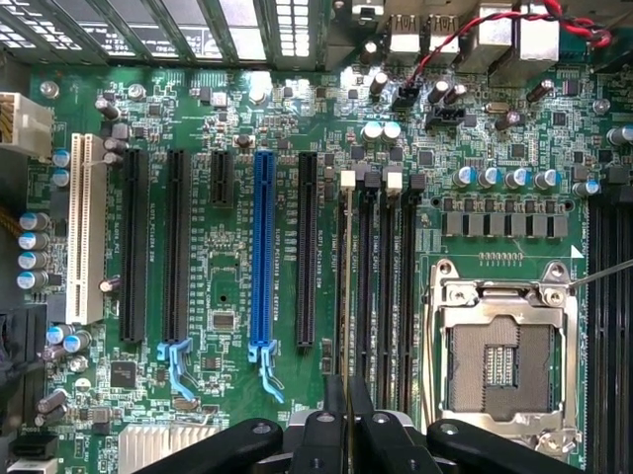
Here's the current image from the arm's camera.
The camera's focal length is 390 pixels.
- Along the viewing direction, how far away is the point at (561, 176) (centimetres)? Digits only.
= 19.4
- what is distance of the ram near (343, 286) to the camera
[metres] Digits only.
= 0.191
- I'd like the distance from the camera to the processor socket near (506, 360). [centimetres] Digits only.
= 19.0
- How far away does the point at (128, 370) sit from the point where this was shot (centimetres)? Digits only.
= 18.8
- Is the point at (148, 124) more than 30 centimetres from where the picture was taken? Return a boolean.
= false
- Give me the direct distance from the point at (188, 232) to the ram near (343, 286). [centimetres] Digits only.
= 8.0
